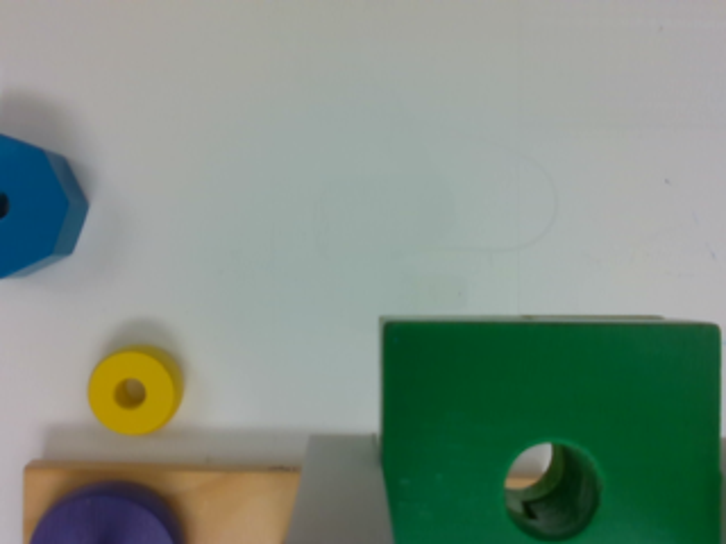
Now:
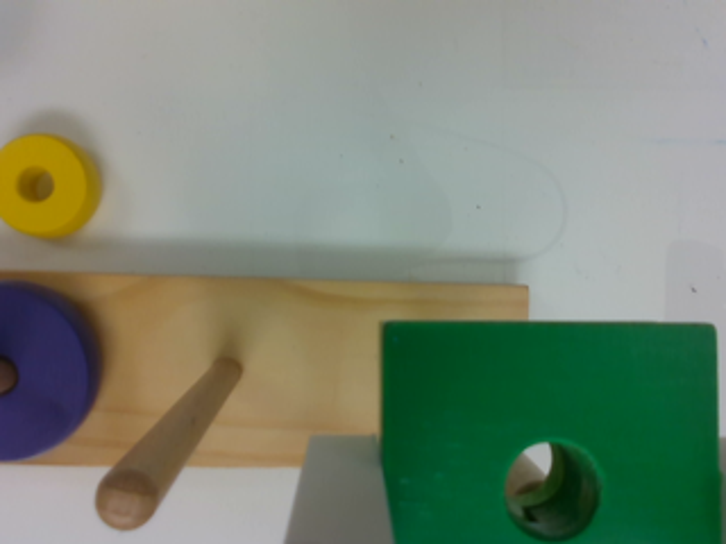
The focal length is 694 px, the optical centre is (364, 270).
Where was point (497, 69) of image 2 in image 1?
[527, 276]
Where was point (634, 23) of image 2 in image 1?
[648, 235]
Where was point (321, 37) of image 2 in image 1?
[372, 251]
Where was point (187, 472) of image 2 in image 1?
out of view
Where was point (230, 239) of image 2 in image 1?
[293, 427]
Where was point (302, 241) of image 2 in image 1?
[356, 428]
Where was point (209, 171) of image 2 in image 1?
[275, 368]
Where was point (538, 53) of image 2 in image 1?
[563, 262]
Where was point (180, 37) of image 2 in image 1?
[250, 254]
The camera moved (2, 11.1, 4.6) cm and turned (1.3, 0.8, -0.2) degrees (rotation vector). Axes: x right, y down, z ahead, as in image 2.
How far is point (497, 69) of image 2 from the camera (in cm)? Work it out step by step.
Same point in image 1: (527, 276)
Lens distortion: small
Without the rotation = (527, 276) rotated by (-1.3, -0.8, 0.2) degrees = (517, 292)
Disparity in y = 292 - 69 = 223 px
Pixels from centre = 292 - 270 = 22 px
Depth = (focal length × move down - pixels from centre × move ahead) / disparity = (694 × 11.1 - 22 × 4.6) / 223 = (7703.4 - 101.2) / 223 = 7602.2 / 223 = 34.1 cm
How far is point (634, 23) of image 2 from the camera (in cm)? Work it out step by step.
Same point in image 1: (648, 235)
Lens distortion: small
Without the rotation = (648, 235) rotated by (-1.3, -0.8, 0.2) degrees = (637, 252)
Disparity in y = 252 - 23 = 229 px
Pixels from centre = 252 - 270 = -18 px
Depth = (focal length × move down - pixels from centre × move ahead) / disparity = (694 × 11.1 - (-18) × 4.6) / 229 = (7703.4 - (-82.8)) / 229 = 7786.2 / 229 = 34.0 cm
